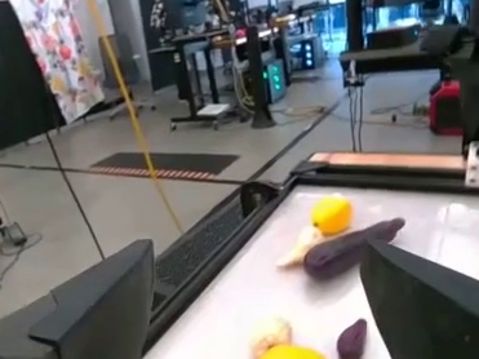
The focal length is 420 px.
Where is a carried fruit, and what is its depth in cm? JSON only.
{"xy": [332, 207], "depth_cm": 61.0}
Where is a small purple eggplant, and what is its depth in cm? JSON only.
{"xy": [353, 336], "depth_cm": 40.6}
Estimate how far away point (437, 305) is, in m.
0.078
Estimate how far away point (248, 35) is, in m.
4.201
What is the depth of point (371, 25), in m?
1.262
